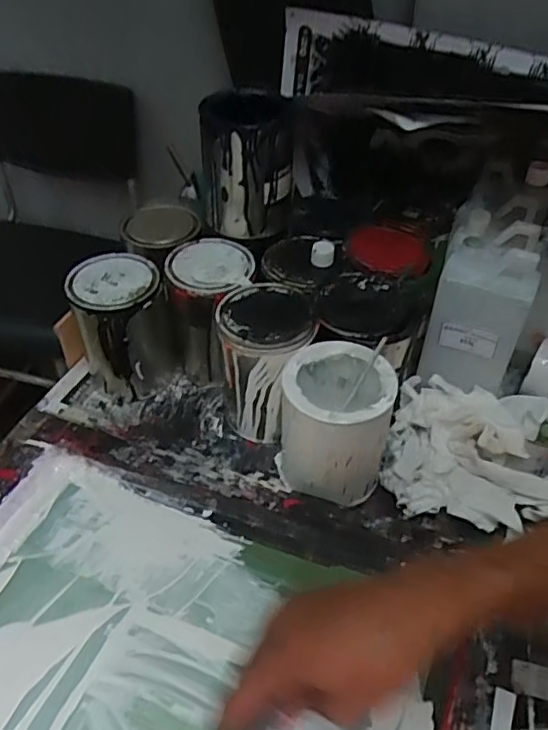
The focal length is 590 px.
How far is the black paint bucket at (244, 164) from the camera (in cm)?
71.4
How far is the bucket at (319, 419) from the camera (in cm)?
62.1
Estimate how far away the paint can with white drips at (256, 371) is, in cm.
67.2
